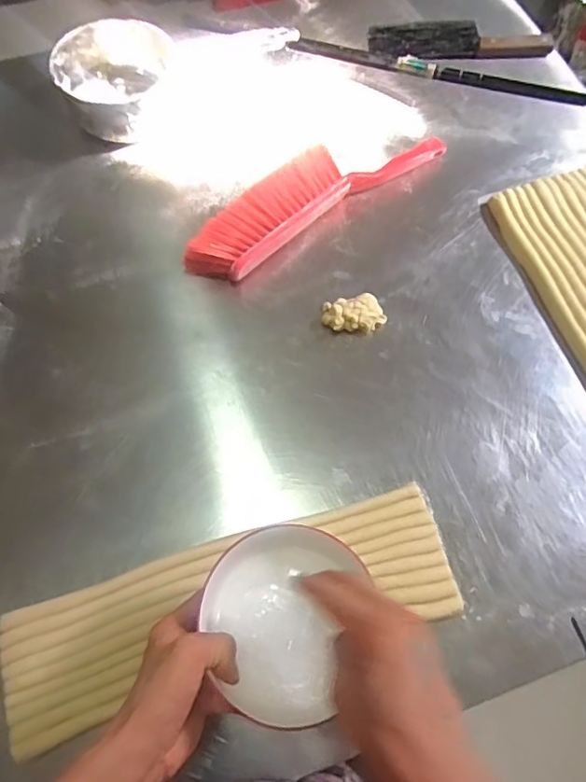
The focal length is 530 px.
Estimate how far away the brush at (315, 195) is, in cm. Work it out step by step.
Edge pixels: (208, 277), (433, 137)
Actual span across the view ≈ 35.1 cm
Apparent span = √((433 − 208)² + (277 − 137)²) = 265 px
Depth = focal length × actual span ÷ apparent span = 530 × 35.1 ÷ 265 = 70.2 cm
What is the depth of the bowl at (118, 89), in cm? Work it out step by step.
Edge pixels: (111, 18), (111, 143)
Actual span across the view ≈ 17.9 cm
Apparent span = 143 − 18 = 125 px
Depth = focal length × actual span ÷ apparent span = 530 × 17.9 ÷ 125 = 75.9 cm
